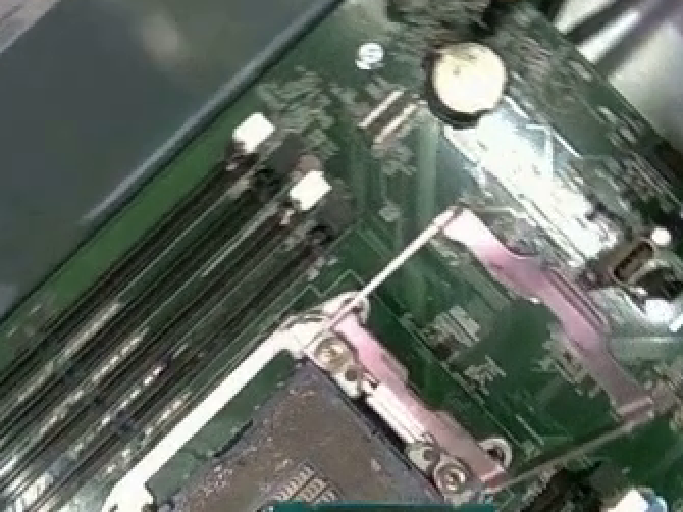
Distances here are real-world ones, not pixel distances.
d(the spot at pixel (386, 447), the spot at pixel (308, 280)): 5.0cm
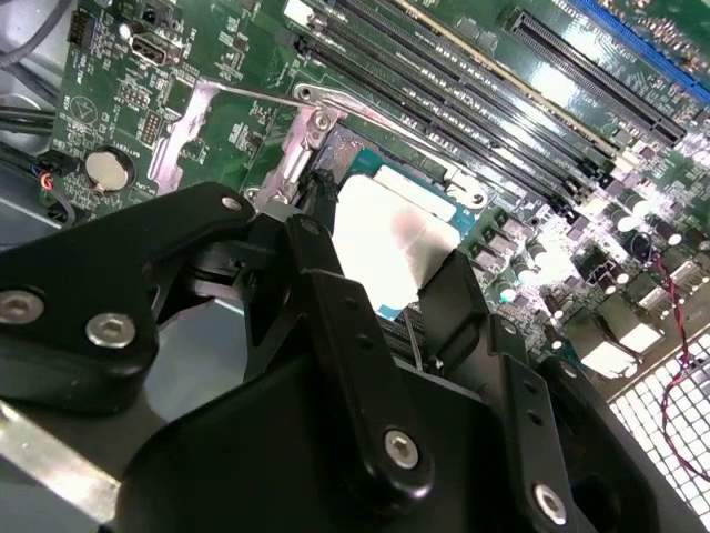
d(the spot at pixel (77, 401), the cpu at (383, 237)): 10.6cm
